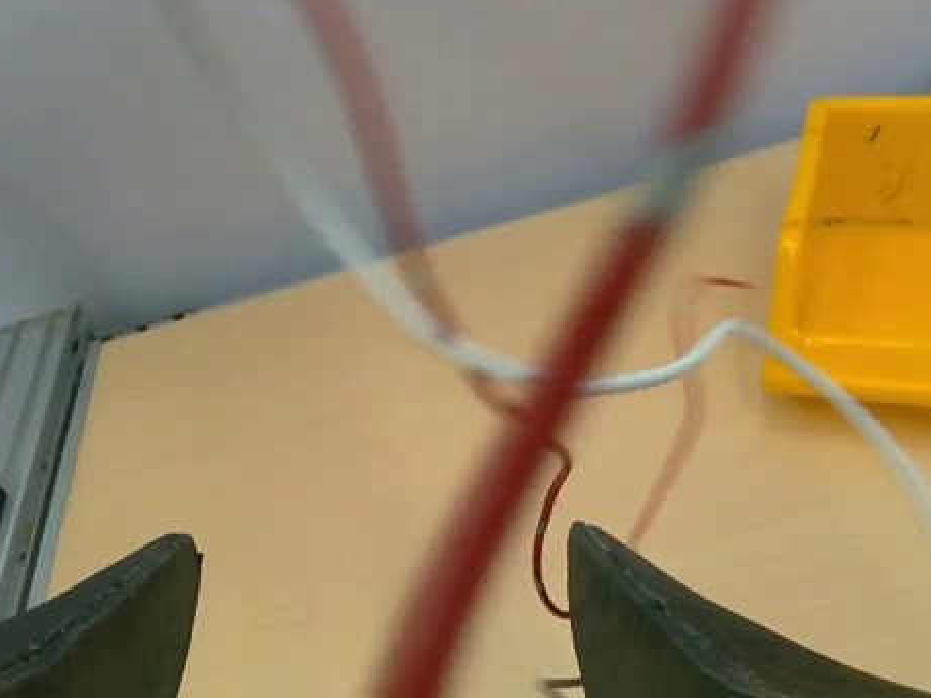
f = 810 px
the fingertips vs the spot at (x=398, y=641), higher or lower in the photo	higher
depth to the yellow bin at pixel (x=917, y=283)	424 mm
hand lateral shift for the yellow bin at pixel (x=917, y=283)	276 mm right
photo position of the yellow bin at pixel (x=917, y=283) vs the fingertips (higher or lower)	higher
